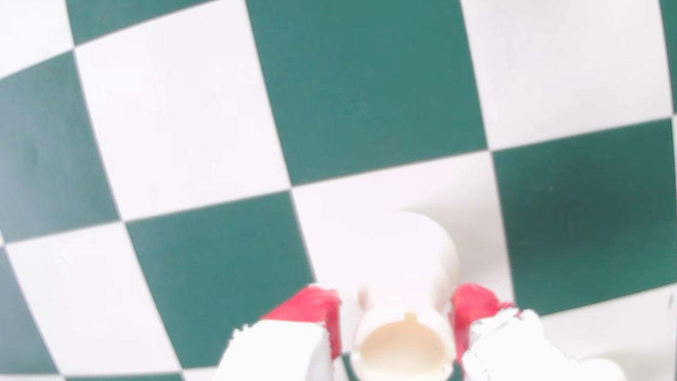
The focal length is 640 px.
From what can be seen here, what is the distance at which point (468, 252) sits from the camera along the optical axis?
0.392 feet

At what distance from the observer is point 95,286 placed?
131mm

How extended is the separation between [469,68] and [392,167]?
0.075 feet

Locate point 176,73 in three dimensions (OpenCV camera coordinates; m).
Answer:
(-0.031, -0.022, 0.113)

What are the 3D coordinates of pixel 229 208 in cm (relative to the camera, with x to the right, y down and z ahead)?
(-2.1, 0.4, 12.1)

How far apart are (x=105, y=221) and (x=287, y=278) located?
0.133ft

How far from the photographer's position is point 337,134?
4.50 inches

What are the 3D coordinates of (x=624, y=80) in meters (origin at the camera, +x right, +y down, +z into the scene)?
(0.052, -0.020, 0.105)

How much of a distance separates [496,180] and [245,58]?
0.051 metres

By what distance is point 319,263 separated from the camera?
123 millimetres

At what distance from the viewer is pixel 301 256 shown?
12.3 centimetres

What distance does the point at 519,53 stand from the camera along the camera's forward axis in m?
0.106

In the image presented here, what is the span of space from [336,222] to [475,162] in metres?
0.028

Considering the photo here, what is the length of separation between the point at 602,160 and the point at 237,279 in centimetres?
7.5

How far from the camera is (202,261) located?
126mm

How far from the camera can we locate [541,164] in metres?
0.112

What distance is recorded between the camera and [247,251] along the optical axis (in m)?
0.124
